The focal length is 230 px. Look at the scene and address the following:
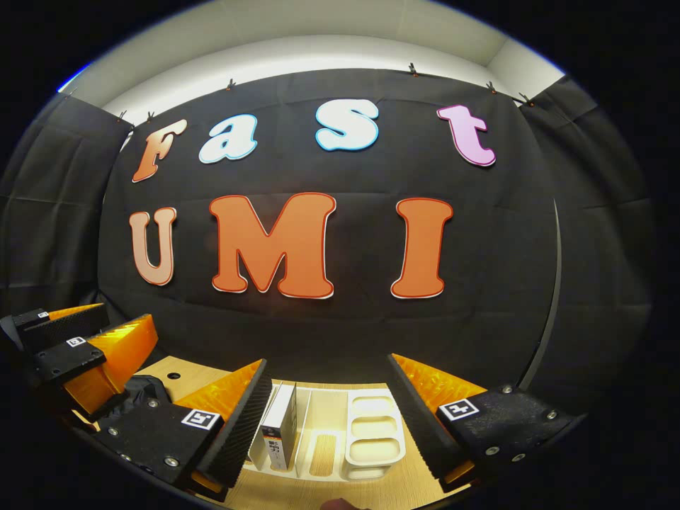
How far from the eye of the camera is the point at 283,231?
21.75 inches

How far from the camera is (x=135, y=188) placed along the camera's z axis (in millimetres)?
547

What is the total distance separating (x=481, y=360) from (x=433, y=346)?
0.254 metres

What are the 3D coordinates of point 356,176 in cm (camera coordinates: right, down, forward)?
(4.6, -22.8, 55.5)

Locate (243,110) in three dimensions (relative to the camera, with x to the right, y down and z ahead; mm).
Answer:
(-309, -566, 569)

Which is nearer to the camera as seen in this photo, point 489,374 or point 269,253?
point 269,253

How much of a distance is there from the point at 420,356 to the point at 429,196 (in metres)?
0.548

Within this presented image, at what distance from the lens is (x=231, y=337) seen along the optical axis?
24.43 inches

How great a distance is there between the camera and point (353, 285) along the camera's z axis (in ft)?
1.903

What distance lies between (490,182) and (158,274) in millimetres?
1134

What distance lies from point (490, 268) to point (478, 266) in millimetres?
54

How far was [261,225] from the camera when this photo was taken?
1.808ft

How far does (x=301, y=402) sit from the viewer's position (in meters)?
0.391

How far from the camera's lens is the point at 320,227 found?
554 millimetres

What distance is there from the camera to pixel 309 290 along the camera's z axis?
0.579m

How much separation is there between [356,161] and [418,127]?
0.832 ft

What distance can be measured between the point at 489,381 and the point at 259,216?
1.085 meters

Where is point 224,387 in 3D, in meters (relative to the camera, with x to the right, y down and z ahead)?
(-0.061, 0.083, 0.093)

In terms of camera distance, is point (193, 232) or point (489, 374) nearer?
point (193, 232)

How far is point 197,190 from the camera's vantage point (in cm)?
55.4
